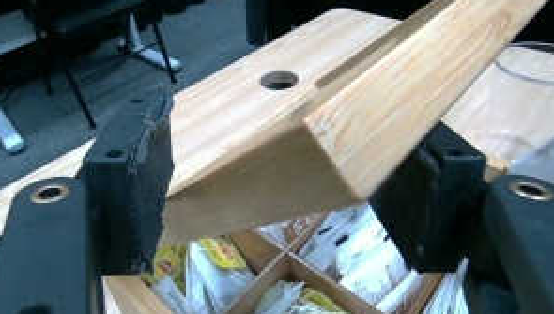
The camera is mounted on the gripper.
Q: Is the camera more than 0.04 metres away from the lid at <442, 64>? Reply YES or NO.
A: YES
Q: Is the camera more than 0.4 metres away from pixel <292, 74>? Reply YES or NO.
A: YES
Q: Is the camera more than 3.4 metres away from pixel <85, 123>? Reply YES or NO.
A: NO
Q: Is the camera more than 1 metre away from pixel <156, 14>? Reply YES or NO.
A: YES
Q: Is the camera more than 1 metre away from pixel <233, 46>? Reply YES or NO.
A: YES
